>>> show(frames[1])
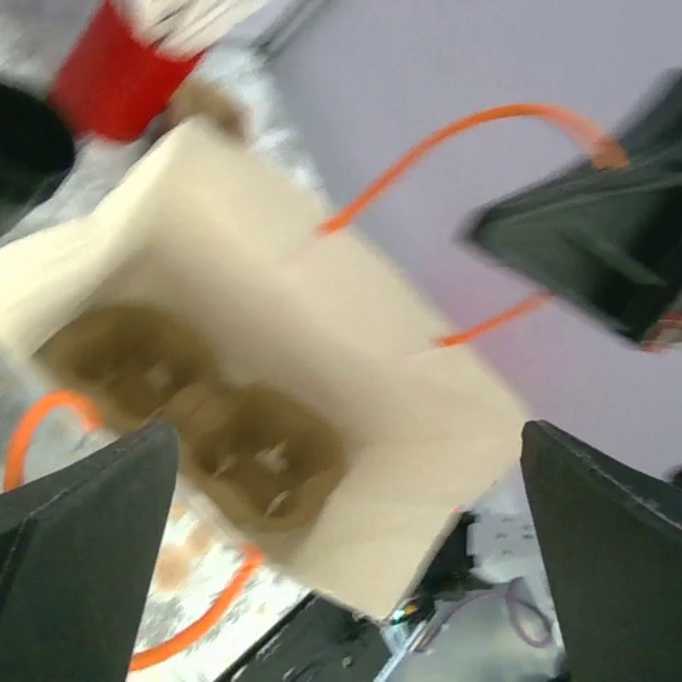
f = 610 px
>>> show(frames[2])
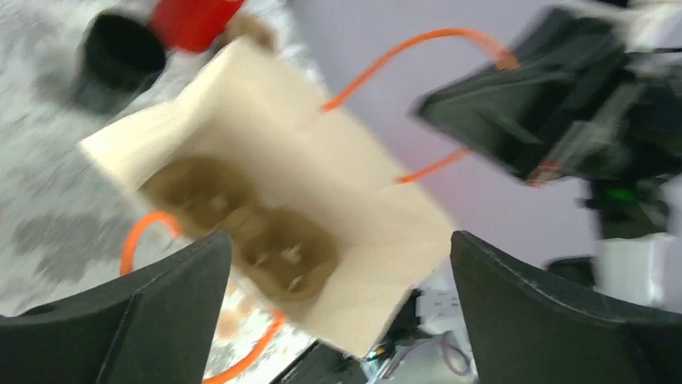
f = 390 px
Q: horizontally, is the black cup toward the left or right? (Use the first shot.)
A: Left
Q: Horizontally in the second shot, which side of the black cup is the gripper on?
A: Right
